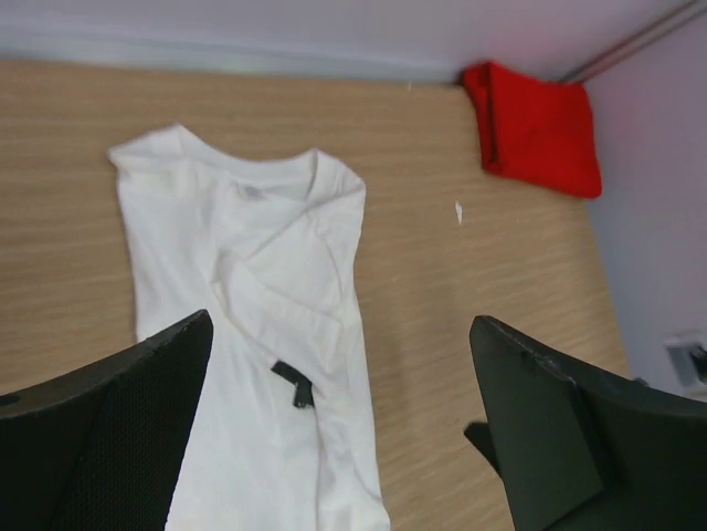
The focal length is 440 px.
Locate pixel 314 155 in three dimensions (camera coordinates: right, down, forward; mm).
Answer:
(-47, -131, 505)

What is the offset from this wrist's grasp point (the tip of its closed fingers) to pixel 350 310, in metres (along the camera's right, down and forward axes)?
(-0.001, 0.030, 0.346)

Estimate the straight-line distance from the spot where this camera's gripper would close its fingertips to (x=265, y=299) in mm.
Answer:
314

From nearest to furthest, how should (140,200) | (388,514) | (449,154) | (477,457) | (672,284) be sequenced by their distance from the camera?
(140,200), (388,514), (477,457), (449,154), (672,284)

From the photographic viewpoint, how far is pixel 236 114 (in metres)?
0.47

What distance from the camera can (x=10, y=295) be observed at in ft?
1.15

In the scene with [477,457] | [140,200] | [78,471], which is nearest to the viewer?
[78,471]

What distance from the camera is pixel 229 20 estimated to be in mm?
442

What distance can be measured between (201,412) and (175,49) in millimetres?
373

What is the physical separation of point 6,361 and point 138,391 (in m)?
0.34

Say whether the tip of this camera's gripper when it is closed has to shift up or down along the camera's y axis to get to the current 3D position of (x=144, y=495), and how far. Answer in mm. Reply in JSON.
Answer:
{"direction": "down", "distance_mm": 33}

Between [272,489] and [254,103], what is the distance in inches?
16.07

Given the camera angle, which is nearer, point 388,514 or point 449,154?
point 388,514

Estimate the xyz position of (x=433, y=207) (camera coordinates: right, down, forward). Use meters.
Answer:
(0.106, -0.081, 0.584)

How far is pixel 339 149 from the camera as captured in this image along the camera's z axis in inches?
20.84

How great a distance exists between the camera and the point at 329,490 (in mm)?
450

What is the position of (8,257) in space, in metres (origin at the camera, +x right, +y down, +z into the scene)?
(-0.287, -0.009, 0.356)

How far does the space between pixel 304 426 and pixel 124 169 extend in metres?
0.31

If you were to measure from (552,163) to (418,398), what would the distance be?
1.385 ft

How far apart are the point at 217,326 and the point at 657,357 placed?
720mm

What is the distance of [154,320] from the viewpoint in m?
0.40

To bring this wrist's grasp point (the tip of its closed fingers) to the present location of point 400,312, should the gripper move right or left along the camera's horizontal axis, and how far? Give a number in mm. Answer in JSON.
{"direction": "right", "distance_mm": 59}

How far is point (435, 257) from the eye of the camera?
0.57m

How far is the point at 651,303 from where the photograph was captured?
2.333ft

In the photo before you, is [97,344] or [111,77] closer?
[97,344]

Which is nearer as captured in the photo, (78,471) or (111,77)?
(78,471)

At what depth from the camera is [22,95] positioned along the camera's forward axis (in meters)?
0.38
